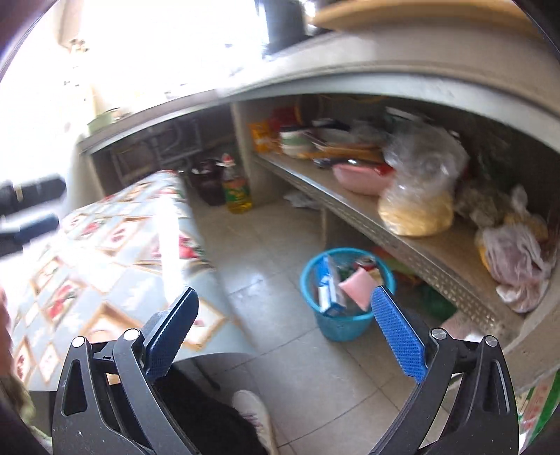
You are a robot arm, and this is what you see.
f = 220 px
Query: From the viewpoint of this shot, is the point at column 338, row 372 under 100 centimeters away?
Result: Yes
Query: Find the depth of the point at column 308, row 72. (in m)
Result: Approximately 0.35 meters
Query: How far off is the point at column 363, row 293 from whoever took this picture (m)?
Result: Approximately 0.48 meters
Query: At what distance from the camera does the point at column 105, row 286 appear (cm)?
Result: Approximately 25 centimeters
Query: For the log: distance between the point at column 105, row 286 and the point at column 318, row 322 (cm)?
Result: Approximately 56 centimeters
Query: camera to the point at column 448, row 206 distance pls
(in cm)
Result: Approximately 41 centimeters
